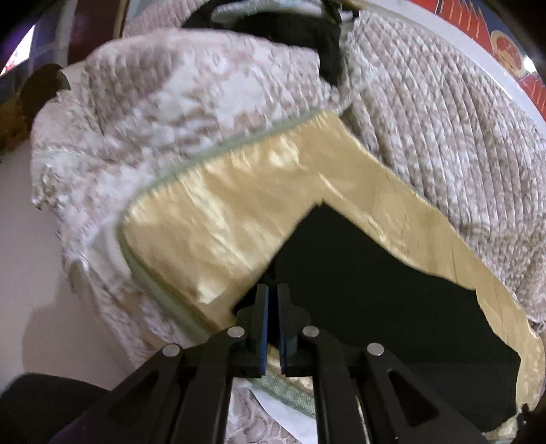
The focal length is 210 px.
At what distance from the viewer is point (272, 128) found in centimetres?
25.8

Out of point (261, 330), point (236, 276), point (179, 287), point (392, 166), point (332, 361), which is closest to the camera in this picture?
point (332, 361)

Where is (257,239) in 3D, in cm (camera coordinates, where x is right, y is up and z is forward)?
(-1.0, -0.4, 17.3)

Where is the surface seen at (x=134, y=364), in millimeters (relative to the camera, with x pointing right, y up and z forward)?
(-96, -92, 105)

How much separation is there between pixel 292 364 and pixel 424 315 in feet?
0.709

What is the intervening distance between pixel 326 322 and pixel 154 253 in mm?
135

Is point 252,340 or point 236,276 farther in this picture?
point 236,276

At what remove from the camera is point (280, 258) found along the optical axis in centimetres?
17.0

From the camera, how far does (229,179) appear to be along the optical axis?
19.9cm

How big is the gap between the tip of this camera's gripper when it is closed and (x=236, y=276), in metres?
0.029

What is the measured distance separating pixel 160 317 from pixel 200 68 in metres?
0.226

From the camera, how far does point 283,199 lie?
215mm

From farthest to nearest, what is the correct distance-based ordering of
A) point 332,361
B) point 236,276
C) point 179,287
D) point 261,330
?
point 236,276 → point 179,287 → point 261,330 → point 332,361

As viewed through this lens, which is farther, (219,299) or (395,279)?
(395,279)

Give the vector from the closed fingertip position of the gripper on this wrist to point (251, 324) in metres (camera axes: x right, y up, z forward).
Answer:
(-0.008, -0.004, -0.045)

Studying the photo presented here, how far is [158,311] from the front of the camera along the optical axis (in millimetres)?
125

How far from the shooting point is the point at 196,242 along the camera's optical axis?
14.9 centimetres

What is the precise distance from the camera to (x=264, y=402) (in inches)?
4.21

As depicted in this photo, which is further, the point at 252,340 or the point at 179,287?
the point at 179,287

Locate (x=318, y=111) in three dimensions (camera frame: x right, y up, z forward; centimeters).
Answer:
(9.7, 24.2, 35.6)

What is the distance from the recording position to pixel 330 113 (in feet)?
1.247

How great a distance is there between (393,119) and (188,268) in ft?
1.672

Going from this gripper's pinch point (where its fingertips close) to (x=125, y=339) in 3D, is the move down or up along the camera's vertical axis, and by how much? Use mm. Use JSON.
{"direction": "down", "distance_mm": 41}

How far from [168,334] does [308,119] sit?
0.366 meters

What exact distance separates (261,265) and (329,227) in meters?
0.093

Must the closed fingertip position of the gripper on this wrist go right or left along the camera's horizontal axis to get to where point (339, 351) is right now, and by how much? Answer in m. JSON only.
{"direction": "right", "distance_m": 0.026}

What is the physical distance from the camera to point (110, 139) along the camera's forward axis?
163 millimetres
